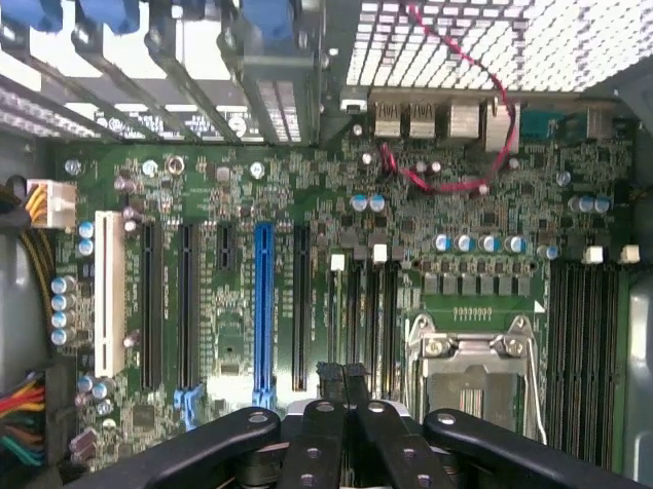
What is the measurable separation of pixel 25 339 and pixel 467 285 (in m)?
0.235

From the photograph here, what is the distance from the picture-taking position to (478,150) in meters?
0.206

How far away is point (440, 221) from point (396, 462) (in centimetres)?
16.5

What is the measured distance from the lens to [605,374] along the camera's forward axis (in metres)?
0.227

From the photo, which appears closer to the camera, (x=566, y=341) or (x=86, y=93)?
(x=86, y=93)

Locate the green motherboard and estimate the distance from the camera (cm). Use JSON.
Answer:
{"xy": [305, 276], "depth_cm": 21.8}

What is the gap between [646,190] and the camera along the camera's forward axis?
0.702 feet

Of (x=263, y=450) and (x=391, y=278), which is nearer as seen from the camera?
(x=263, y=450)

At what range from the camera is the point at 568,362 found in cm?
22.6

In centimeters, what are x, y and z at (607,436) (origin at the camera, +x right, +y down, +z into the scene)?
(16.1, 11.0, 22.8)

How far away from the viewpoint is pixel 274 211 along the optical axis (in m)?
0.224

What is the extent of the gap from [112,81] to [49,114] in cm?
5.8

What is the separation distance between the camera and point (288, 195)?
0.224 metres

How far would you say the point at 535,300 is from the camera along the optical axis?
22.9cm

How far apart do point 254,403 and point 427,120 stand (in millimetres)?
175

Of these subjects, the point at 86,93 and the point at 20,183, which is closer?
the point at 86,93

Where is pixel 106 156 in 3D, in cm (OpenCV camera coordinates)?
(-12.1, -4.8, 22.1)

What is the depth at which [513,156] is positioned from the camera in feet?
0.745
